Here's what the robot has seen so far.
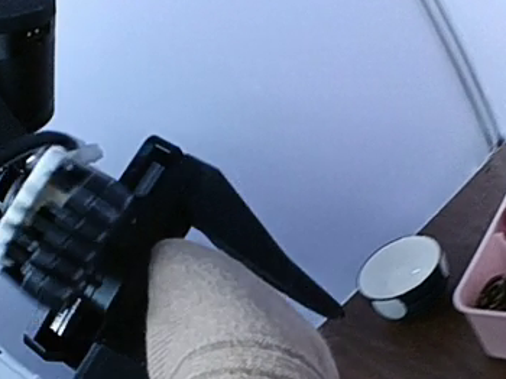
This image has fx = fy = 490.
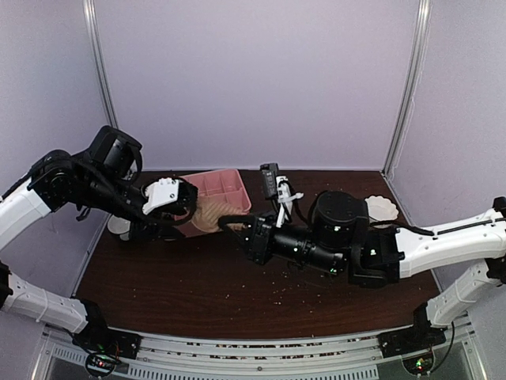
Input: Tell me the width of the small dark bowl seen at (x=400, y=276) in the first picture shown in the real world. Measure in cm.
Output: 10.5
